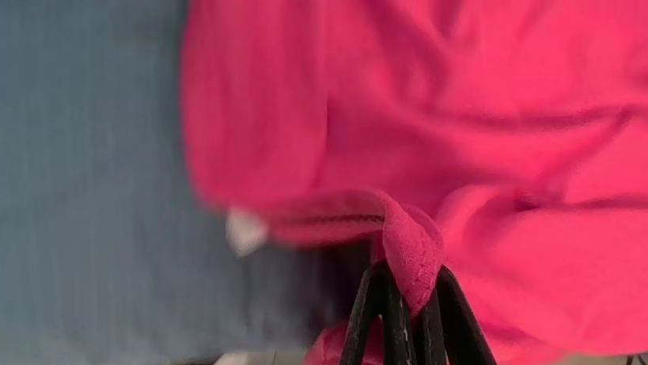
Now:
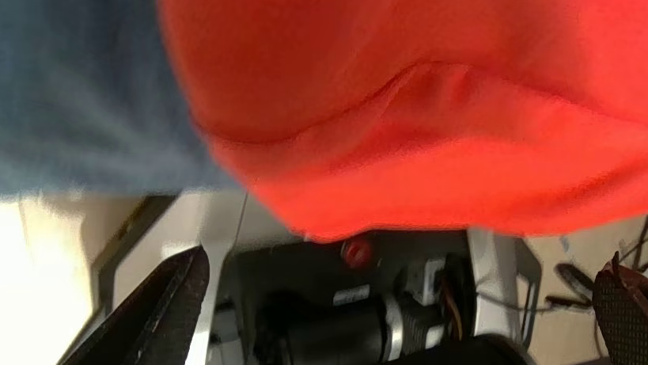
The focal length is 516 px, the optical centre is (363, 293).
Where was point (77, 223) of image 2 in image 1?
out of view
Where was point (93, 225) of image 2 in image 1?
out of view
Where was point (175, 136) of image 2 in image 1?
[261, 335]
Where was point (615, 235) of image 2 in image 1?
out of view
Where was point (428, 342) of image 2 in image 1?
out of view
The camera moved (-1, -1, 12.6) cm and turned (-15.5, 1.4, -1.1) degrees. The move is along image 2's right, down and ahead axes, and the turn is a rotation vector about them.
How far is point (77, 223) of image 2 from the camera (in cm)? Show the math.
Same point in image 1: out of view, so can't triangulate
Estimated depth ≈ 60.1 cm
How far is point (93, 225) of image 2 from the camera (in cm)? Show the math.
Same point in image 1: out of view, so can't triangulate
Estimated depth ≈ 61.0 cm
